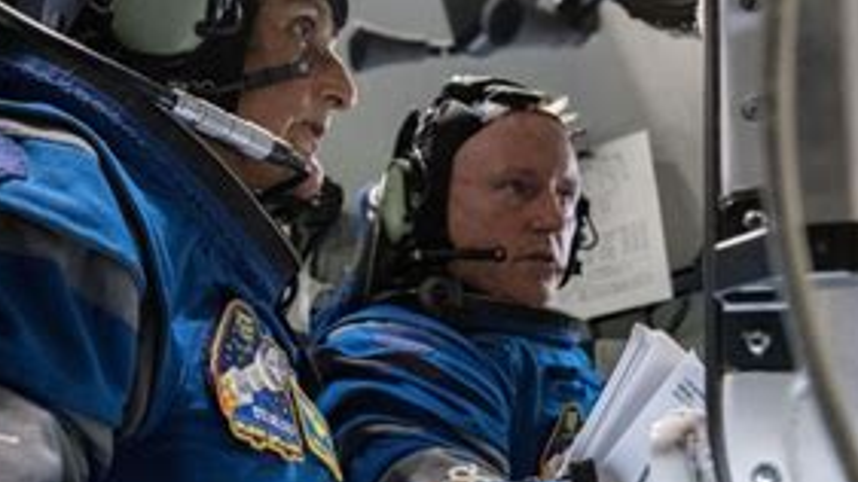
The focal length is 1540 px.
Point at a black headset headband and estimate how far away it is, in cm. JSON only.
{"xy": [435, 175], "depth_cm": 162.2}
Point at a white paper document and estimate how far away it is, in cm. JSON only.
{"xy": [621, 233], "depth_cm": 190.3}
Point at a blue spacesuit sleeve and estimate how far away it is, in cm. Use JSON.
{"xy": [413, 410], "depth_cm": 135.0}
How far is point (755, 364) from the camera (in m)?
0.819
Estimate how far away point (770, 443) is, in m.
0.808
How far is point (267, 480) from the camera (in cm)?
101.9
